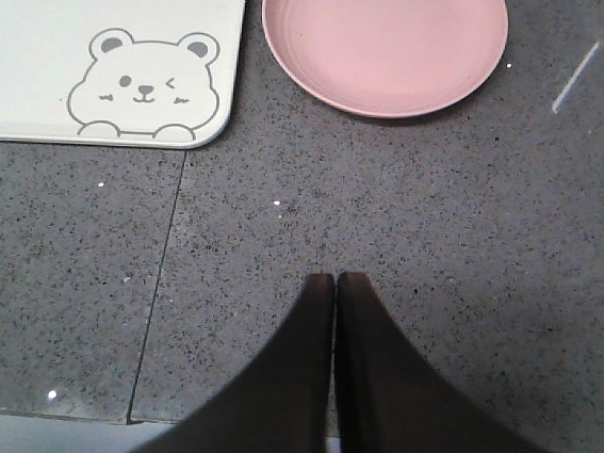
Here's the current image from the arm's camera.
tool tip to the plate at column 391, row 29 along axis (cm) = 36.1
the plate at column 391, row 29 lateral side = right
